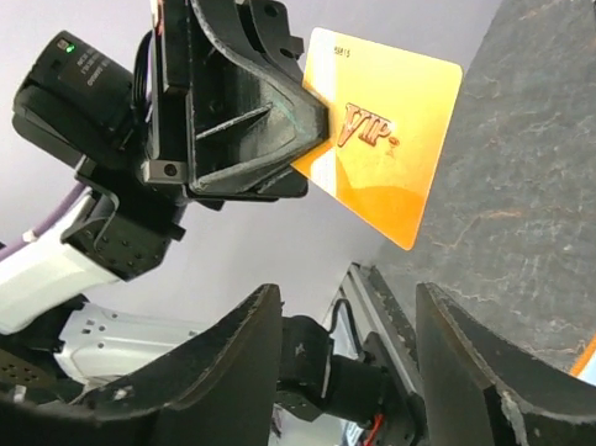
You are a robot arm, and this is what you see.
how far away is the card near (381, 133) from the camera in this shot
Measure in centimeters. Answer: 16.2 cm
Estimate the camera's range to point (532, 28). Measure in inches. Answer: 22.5 in
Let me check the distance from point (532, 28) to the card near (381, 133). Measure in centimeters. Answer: 50.9 cm
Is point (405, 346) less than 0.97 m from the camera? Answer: yes
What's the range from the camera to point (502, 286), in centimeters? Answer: 44.3 cm
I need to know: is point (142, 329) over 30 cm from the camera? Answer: yes
